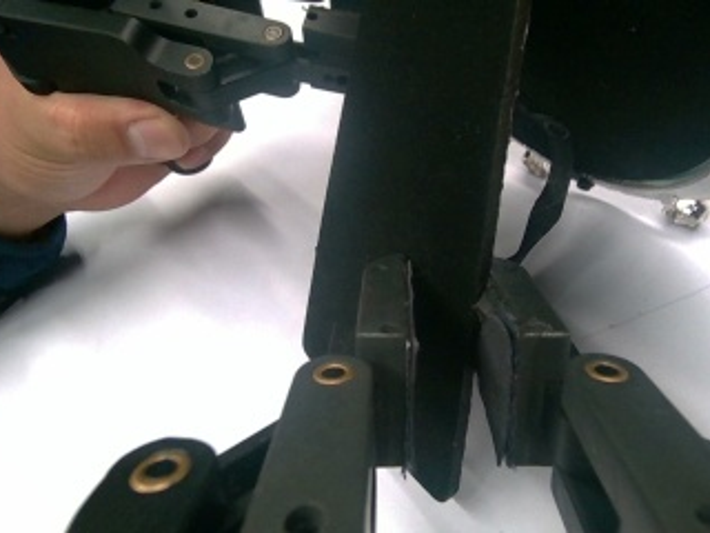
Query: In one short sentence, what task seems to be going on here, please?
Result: A gripper seems to be closing around a flat black panel to grasp it.
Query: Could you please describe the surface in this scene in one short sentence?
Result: The surface is smooth and white, with some soft shadows on it.
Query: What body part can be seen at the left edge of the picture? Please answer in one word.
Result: Hand
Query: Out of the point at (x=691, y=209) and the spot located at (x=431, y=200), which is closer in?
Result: the spot located at (x=431, y=200)
